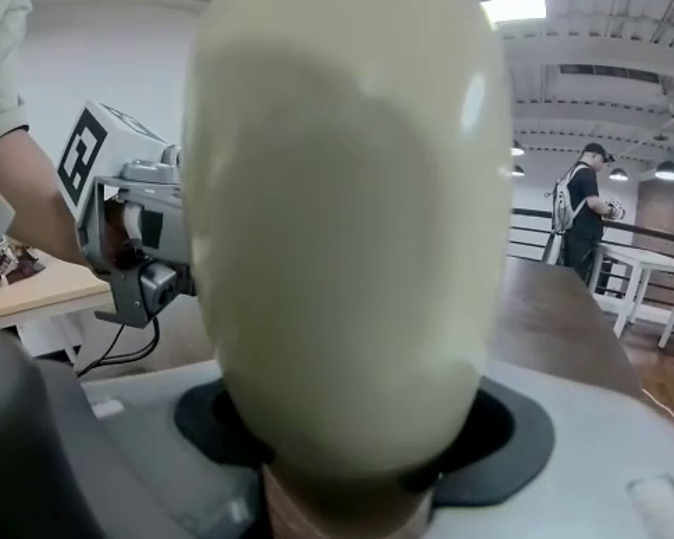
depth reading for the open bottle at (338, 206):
43 millimeters.
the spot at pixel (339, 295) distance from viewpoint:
46 millimeters.
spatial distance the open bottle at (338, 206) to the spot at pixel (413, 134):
24 millimeters.
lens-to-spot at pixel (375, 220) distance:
43 millimeters.
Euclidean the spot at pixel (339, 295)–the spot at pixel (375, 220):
18 millimeters.
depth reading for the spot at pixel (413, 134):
40 millimeters.
